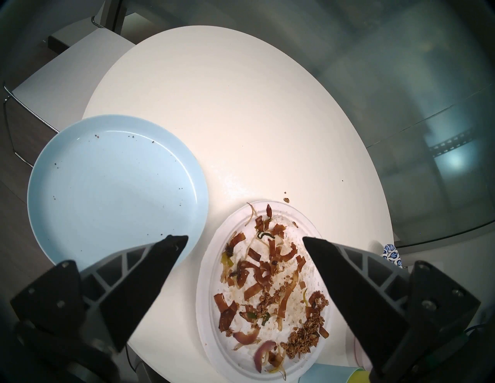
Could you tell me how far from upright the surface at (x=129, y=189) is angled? 90°
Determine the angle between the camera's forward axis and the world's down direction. 41°
